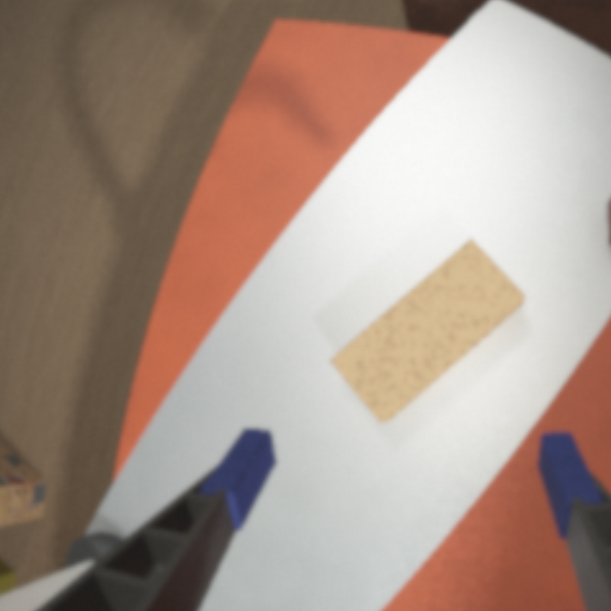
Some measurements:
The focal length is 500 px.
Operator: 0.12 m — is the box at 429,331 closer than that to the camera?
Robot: No.
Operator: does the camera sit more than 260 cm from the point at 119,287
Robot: No.
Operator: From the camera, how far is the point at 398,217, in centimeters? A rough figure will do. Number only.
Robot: 33
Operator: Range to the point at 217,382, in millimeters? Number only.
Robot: 357
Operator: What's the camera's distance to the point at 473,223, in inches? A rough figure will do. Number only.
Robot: 12
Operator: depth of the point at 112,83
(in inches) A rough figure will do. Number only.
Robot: 58
